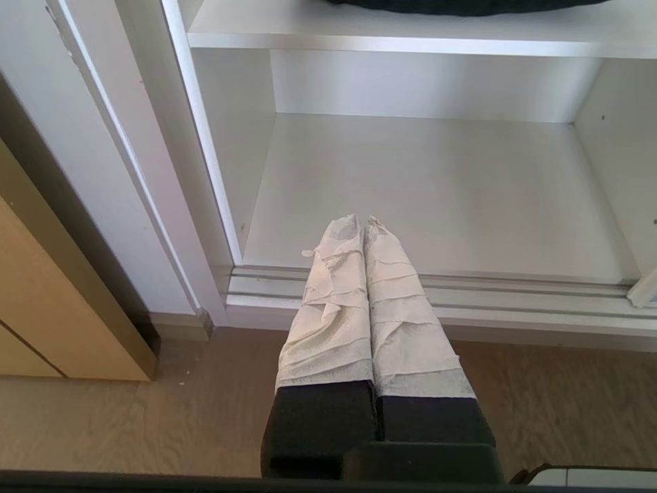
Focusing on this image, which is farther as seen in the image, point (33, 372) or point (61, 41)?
point (33, 372)

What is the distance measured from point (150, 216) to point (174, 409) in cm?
41.1

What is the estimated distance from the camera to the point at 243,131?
86.4 centimetres

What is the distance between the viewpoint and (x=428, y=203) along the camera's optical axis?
3.370 ft

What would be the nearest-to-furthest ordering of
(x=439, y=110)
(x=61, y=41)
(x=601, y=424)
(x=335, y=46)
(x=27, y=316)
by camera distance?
(x=61, y=41)
(x=335, y=46)
(x=27, y=316)
(x=601, y=424)
(x=439, y=110)

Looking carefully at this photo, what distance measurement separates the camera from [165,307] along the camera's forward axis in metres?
0.82

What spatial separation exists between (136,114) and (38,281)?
0.26m

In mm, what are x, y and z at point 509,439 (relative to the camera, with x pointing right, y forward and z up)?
(317, 780, -338)

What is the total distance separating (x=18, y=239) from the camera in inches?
18.87

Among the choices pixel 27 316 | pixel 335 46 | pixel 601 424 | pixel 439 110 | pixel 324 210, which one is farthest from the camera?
pixel 439 110

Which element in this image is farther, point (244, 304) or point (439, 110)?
point (439, 110)

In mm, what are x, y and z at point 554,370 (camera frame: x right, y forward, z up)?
(436, 862, -240)

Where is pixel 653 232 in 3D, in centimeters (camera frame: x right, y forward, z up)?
(60.8, 84.3, 2.6)

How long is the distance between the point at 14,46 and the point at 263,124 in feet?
2.23

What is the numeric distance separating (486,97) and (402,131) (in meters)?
0.23

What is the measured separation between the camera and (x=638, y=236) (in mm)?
907

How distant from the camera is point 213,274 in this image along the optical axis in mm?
763

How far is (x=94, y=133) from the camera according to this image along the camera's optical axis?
482 millimetres

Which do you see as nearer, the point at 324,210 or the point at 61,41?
the point at 61,41

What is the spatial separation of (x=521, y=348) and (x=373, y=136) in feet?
2.06

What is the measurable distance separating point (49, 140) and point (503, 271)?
2.653 ft

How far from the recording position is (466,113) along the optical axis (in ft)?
3.97

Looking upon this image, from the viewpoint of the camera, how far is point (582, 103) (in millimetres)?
1170
